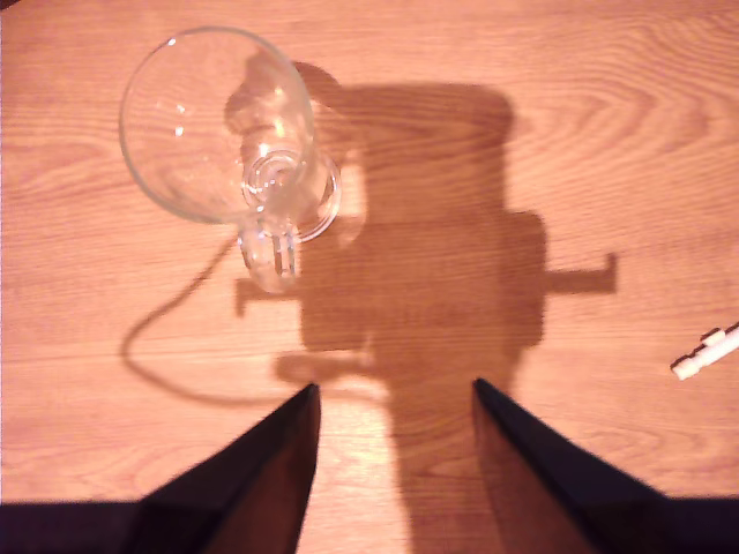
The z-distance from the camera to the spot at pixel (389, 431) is 27.4 cm.
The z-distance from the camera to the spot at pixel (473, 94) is 27.7 cm.
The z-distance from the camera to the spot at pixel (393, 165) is 27.8 cm.
